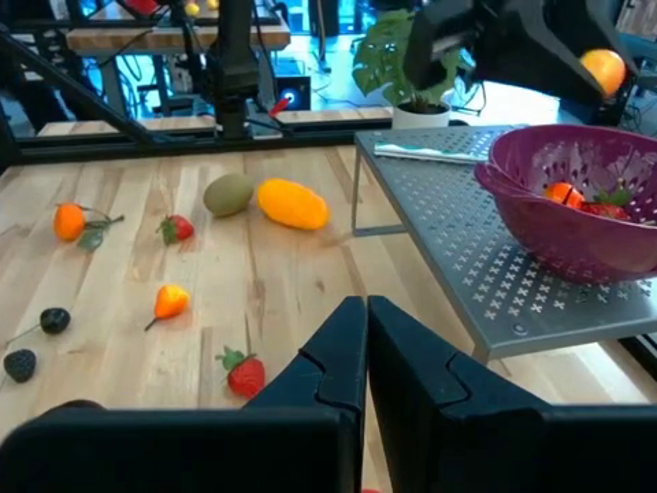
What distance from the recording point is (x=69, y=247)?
1.787 ft

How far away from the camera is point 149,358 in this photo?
41.1 centimetres

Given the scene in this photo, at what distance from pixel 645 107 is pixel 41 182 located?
12.554ft

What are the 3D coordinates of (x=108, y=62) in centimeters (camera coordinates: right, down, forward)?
(-79.4, -66.5, 160.0)

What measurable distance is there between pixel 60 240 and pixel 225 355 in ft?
0.97

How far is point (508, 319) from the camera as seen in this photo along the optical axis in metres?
0.27

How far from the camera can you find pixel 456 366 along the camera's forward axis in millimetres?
69

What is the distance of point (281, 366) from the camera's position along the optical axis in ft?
1.33

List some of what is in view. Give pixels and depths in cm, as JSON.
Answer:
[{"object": "colander", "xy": [622, 192], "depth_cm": 32.6}]

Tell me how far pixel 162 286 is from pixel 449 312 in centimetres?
31.0

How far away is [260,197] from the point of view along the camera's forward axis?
58.5 centimetres

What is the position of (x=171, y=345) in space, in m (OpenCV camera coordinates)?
(-0.148, 0.094, 0.422)

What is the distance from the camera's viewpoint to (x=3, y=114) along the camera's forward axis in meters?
0.68

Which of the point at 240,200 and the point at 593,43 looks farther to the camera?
the point at 240,200

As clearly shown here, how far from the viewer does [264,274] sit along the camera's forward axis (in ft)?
1.67

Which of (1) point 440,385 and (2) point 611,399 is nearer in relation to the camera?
(1) point 440,385

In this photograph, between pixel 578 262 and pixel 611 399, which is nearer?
pixel 578 262

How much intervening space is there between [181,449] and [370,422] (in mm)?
355
